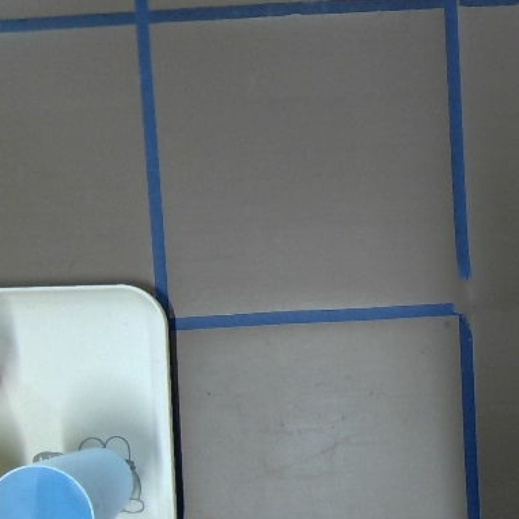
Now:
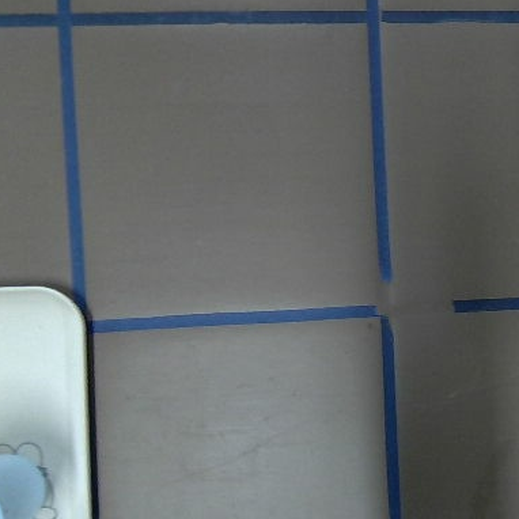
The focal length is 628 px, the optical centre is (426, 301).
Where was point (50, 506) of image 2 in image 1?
[138, 498]
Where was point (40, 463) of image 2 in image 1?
[127, 457]
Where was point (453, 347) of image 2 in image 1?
out of view
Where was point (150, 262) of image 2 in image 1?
[229, 261]
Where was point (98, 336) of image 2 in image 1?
[180, 333]
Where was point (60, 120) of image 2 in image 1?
[141, 119]
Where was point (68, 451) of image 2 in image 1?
[154, 446]
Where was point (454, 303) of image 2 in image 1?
out of view
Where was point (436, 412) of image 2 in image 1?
[516, 414]
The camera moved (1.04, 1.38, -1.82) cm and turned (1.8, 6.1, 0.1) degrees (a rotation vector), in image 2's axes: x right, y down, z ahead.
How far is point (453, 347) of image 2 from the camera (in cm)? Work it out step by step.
In image 1: out of view, so can't triangulate
Depth ~ 52.8 cm
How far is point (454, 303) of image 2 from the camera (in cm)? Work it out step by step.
In image 1: out of view, so can't triangulate
Depth ~ 52.7 cm
